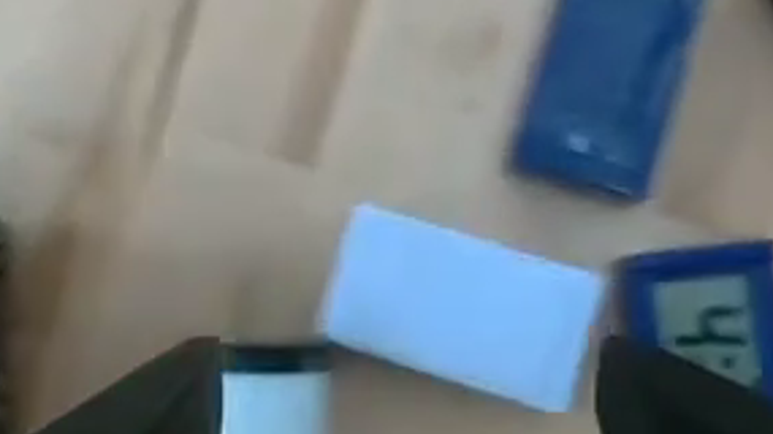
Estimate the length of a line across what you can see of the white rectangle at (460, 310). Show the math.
Actual size ≈ 3.4 cm
Endpoints: (439, 379), (482, 241)
Size in the image = √((482 − 439)² + (379 − 241)²) = 145 px
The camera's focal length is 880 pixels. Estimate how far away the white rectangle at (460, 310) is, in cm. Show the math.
Distance from the camera = focal length × actual size / size in the image = 880 × 3.4 / 145 = 20.6 cm
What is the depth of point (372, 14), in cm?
23.4
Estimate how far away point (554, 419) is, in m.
0.219
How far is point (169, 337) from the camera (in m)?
0.230
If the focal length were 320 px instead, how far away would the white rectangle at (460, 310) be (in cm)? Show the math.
Distance from the camera = focal length × actual size / size in the image = 320 × 3.4 / 145 = 7.5 cm
